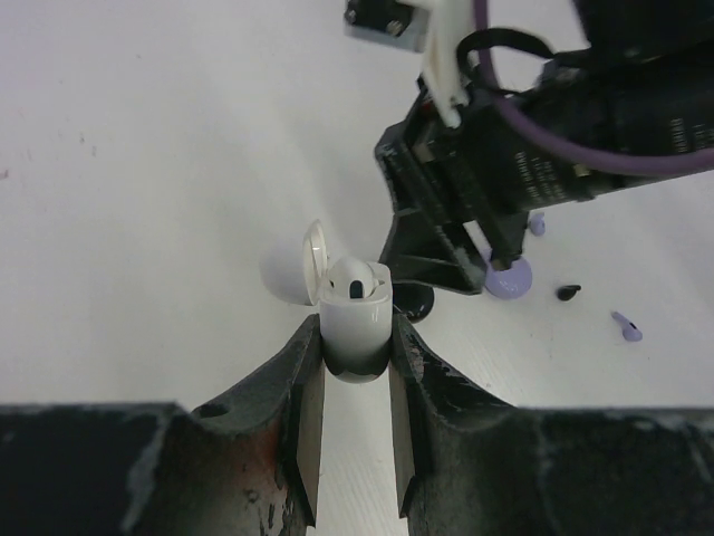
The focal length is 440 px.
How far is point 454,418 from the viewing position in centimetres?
6.7

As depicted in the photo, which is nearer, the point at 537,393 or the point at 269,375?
the point at 269,375

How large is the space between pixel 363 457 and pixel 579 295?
0.267 metres

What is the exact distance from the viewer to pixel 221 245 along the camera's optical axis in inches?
13.36

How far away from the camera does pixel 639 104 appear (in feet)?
0.518

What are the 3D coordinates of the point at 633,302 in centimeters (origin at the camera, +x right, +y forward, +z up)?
(27.4, 44.0, -3.6)

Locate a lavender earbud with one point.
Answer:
(627,326)

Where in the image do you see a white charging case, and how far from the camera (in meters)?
(355, 318), 0.113 meters

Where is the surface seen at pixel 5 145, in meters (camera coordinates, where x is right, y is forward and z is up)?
(-0.272, 0.327, 0.092)

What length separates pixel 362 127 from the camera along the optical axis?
0.446 m

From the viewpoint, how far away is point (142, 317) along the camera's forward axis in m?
0.297

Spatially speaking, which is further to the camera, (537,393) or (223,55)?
(223,55)

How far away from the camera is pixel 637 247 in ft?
1.583

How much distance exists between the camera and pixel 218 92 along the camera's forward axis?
41.3 cm

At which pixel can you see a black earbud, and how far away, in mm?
[568,293], 410 mm

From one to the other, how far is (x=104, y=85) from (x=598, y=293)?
501mm

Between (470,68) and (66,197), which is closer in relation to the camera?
(470,68)

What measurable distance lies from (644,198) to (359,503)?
1.604 ft

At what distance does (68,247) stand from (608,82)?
33.8cm

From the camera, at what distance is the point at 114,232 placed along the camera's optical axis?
1.048 feet
